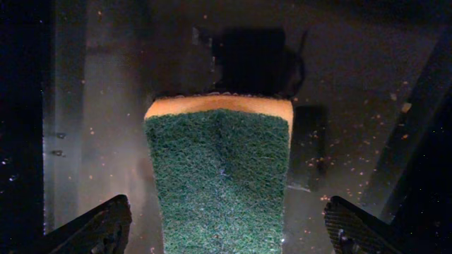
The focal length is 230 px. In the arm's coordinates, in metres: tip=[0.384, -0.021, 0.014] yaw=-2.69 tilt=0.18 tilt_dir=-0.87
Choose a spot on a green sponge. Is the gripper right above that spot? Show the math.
Green sponge: at (219, 184)
Where the gripper would land: (228, 208)
Error right in the image ≈ -0.003 m
Error up in the image ≈ 0.012 m
Image right, in the arm's axes = (cos(yaw), sin(yaw)) = (cos(-2.69), sin(-2.69)) = (-0.900, -0.436)
Image up, in the arm's axes = (-sin(yaw), cos(yaw)) = (0.436, -0.900)
Move = error right × image right + error up × image up = -0.003 × (-0.900, -0.436) + 0.012 × (0.436, -0.900) = (0.008, -0.009) m
New position = tip + move = (0.384, -0.021) + (0.008, -0.009) = (0.392, -0.030) m
Distance to move = √(0.008² + (-0.009)²) = 0.012 m
Lined up (within 0.02 m)? 0.012 < 0.02, so yes
